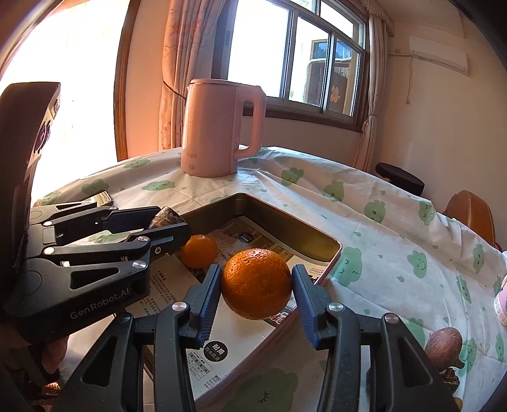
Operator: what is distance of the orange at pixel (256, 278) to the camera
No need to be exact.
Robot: ~103mm.
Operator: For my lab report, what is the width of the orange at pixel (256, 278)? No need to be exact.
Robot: ~41mm.
